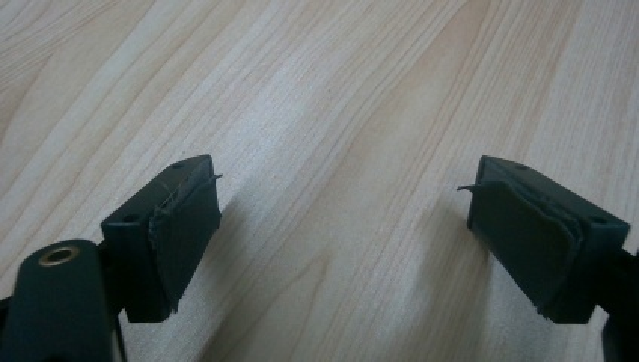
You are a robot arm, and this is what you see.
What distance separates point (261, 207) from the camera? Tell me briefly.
Around 10.4 centimeters.

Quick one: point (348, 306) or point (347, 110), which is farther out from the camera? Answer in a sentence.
That would be point (347, 110).

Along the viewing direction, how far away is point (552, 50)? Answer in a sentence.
Point (552, 50) sits about 13.2 centimeters away.

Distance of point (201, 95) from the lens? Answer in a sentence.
The depth is 12.2 centimeters.

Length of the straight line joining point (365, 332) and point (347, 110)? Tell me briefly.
Best guess: 7.3 centimeters.

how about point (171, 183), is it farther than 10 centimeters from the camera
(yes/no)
No

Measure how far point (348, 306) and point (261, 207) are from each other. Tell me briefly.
Close to 4.0 centimeters.

